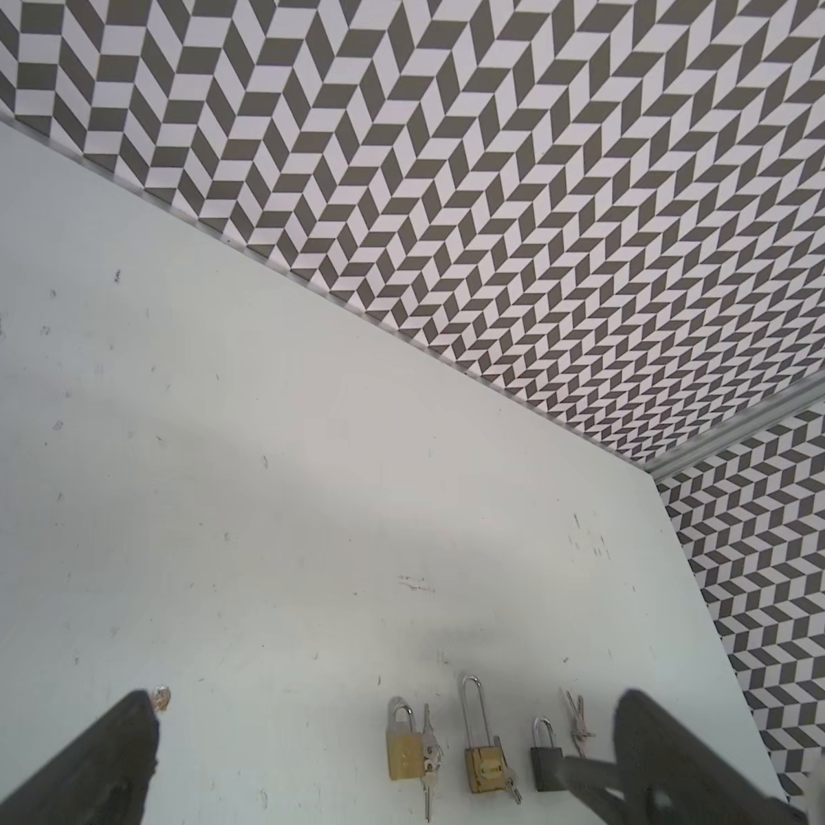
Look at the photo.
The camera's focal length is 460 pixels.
Question: To make the dark grey padlock at pixel (548,757)'s bounding box enclose the small brass padlock at pixel (401,740) as well, do you extend it on the left or right side?
1: left
2: right
Answer: 1

Question: In the picture, if the small brass padlock at pixel (401,740) slid a little to the right, would the sideways gap between the small brass padlock at pixel (401,740) and the dark grey padlock at pixel (548,757) widen?
1: yes
2: no
Answer: 2

